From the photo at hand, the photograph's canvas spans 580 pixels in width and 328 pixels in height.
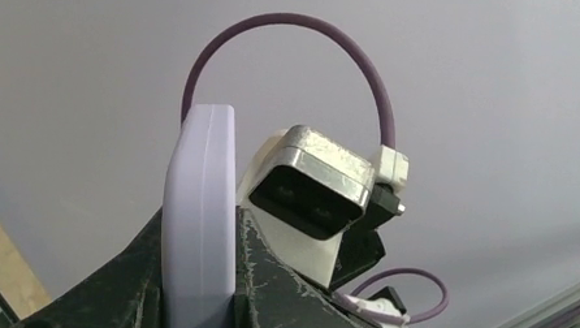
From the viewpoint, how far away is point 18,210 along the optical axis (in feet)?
2.70

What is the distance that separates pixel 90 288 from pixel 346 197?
6.21 inches

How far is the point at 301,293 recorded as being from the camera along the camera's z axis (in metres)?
0.09

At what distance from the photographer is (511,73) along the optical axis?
32.57 inches

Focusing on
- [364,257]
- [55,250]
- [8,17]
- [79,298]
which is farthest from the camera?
[55,250]

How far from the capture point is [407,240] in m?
0.86

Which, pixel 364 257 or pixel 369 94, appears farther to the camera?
pixel 369 94

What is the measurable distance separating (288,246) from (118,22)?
592 millimetres

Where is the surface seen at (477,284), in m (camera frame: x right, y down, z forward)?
(0.276, 0.176, 0.870)

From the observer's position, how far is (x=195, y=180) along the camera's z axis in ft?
0.34

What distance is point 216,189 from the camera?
4.04 inches

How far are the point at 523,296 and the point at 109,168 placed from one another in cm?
64.2

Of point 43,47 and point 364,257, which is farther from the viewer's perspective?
point 43,47

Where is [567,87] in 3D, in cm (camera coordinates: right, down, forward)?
(39.6, -11.1, 83.2)

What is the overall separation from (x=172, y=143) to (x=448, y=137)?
404 millimetres

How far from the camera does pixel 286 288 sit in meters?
0.09

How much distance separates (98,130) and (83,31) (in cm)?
14.7

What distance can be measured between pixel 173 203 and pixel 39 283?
81.9cm

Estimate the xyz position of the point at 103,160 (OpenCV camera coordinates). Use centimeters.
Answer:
(-28.0, -0.5, 81.7)

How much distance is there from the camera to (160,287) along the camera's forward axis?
0.305 feet

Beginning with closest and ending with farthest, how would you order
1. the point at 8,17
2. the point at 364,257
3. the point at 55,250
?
the point at 364,257, the point at 8,17, the point at 55,250

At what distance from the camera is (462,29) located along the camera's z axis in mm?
814
